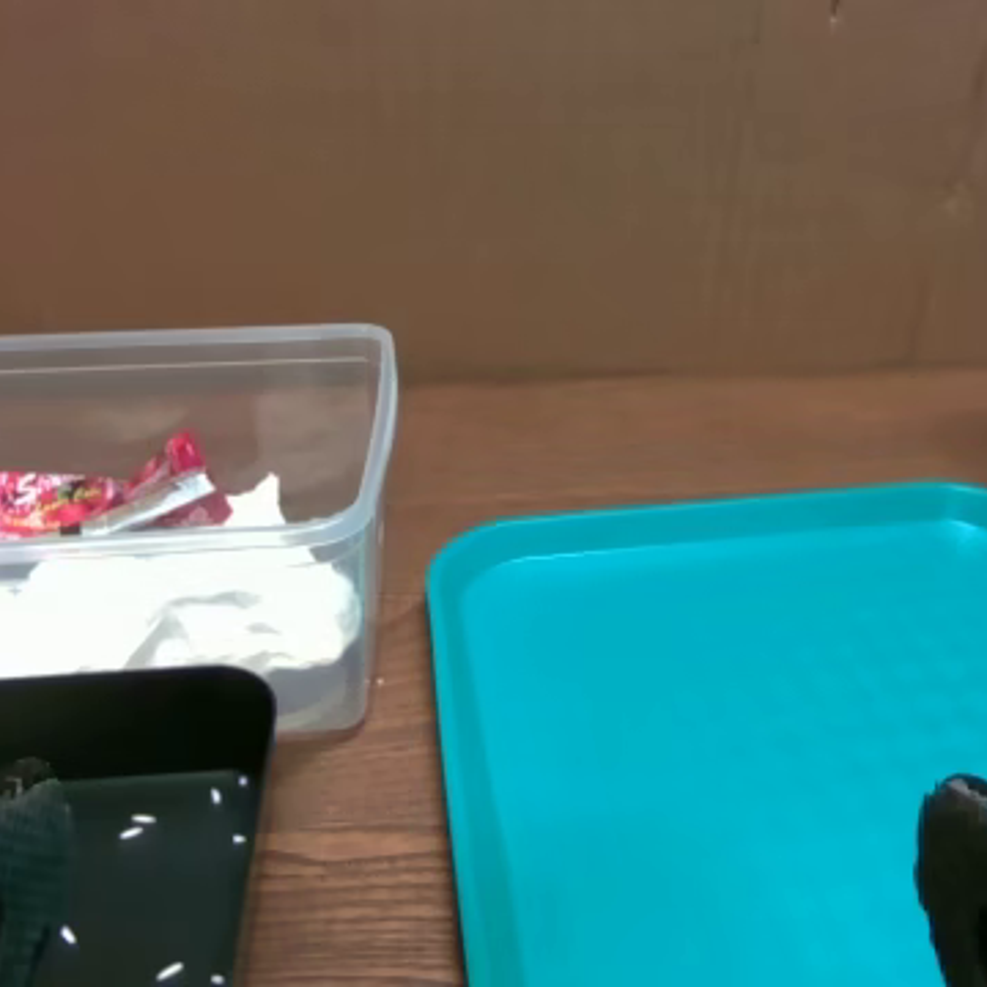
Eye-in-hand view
The teal tray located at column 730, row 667, relative to the gripper: left side or right side?
(A) right
(B) left
A
How far ahead of the fingertips is the teal tray, measured along the gripper's pointing direction?
(A) 80 centimetres
(B) 152 centimetres
(C) 42 centimetres
(D) 22 centimetres
D
